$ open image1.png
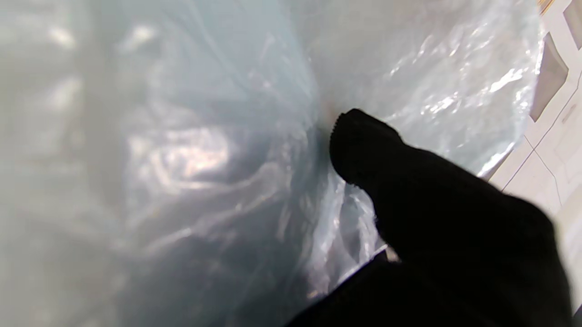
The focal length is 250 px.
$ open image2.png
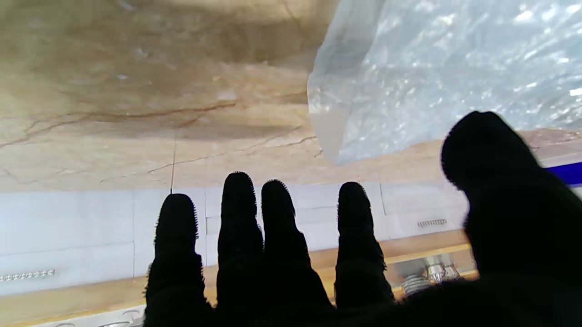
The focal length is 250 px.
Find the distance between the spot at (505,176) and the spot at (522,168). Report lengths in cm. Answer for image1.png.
6cm.
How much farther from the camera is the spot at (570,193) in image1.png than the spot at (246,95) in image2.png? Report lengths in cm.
48cm.
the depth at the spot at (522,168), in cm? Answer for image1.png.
58cm.
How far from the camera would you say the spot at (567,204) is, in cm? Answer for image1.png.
63cm.
